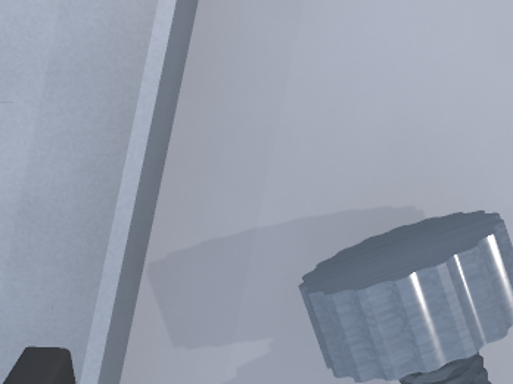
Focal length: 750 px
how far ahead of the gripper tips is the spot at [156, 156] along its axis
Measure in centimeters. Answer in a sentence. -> Along where the gripper points, the separation between its tips and the spot at [156, 156] is 4.3 centimeters.
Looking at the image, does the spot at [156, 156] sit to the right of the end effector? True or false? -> False.
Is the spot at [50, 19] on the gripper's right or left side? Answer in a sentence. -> Relative to my fingers, the spot at [50, 19] is on my left.
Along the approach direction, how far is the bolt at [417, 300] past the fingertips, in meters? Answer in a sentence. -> To be level with the bolt at [417, 300], the gripper must still advance 0.014 meters.
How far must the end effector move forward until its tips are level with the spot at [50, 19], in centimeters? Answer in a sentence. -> The axial distance from the jaws to the spot at [50, 19] is 5.8 centimeters.
